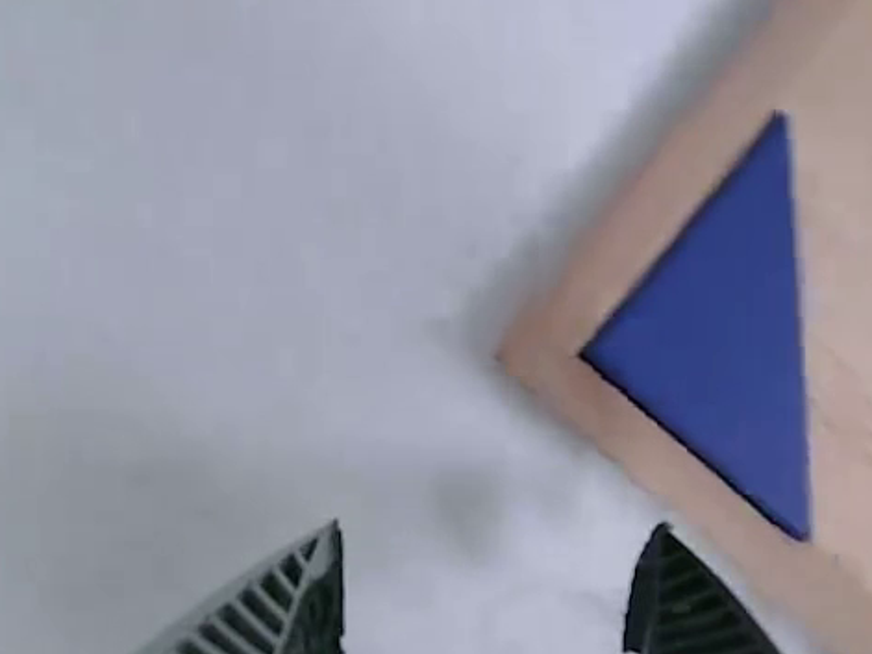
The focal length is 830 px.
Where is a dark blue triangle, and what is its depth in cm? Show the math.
Location: (724, 371)
Edge pixels: (592, 338), (801, 326)
Size in pixels = √((801 - 592)² + (338 - 326)²) = 209 px
Actual size ≈ 3.3 cm
Distance from the camera = focal length × actual size / size in pixels = 830 × 3.3 / 209 = 13.1 cm
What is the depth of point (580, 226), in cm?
13.9
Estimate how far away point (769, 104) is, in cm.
13.5
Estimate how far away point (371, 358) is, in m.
0.143
